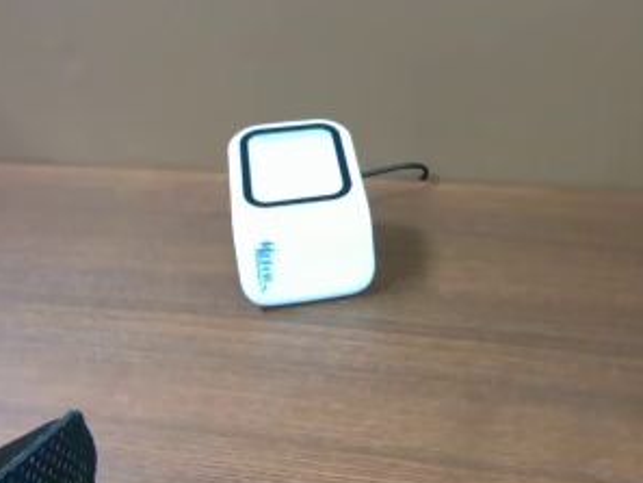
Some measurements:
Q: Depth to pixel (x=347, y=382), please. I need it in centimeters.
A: 41.4 centimeters
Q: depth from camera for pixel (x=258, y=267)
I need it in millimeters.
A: 474 millimeters
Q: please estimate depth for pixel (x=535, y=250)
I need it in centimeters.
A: 52.3 centimeters
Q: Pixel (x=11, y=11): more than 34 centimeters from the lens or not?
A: Yes
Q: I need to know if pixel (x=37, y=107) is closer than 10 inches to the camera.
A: No
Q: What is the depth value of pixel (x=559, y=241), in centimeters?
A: 52.9 centimeters
